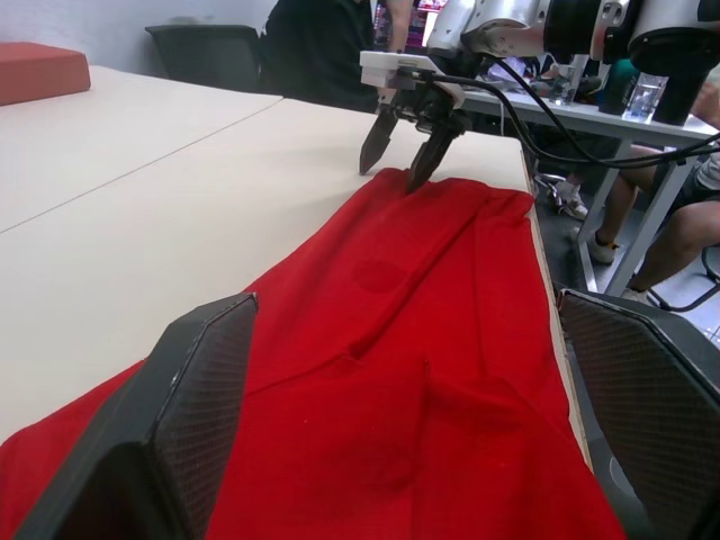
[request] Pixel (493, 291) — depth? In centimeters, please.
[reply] About 29.0 centimeters.
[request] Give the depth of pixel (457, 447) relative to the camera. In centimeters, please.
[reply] Approximately 18.7 centimeters.
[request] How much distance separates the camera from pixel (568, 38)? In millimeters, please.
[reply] The depth is 352 millimeters.
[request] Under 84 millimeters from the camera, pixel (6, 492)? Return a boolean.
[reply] False
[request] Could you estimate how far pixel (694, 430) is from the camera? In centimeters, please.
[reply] Its depth is about 6.0 centimeters.
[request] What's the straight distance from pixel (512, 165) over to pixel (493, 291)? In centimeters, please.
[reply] Close to 31.4 centimeters.
